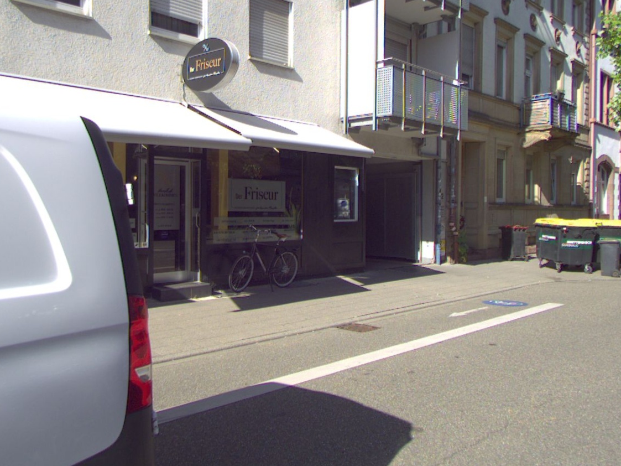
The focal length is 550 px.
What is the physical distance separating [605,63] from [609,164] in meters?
4.49

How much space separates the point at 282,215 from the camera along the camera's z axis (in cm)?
1097

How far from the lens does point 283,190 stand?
10896 mm

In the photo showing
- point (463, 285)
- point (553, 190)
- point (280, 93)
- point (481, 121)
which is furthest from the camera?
point (553, 190)

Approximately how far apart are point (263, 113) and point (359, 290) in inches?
144

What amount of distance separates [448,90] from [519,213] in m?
7.17

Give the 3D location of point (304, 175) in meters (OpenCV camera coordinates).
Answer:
(-0.14, -1.14, 11.49)

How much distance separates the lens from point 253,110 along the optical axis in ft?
33.3

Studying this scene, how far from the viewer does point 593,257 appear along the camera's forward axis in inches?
614

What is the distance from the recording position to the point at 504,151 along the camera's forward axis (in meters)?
19.0

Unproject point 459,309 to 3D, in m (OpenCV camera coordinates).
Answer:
(2.36, 1.17, 9.45)

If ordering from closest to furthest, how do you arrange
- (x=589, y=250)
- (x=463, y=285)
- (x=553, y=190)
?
(x=463, y=285) < (x=589, y=250) < (x=553, y=190)

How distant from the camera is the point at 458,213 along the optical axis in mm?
16459

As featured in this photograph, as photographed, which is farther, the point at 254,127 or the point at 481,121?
the point at 481,121

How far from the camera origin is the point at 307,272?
454 inches

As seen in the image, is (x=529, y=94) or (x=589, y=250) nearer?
(x=589, y=250)

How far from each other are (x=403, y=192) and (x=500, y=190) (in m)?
4.05

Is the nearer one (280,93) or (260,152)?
(280,93)

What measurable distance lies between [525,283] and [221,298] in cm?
723

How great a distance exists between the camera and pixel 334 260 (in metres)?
12.3

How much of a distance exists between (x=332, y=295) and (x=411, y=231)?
6672 millimetres

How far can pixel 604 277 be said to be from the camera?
14737mm

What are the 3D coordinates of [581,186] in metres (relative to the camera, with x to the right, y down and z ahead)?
(10.94, -1.86, 24.60)
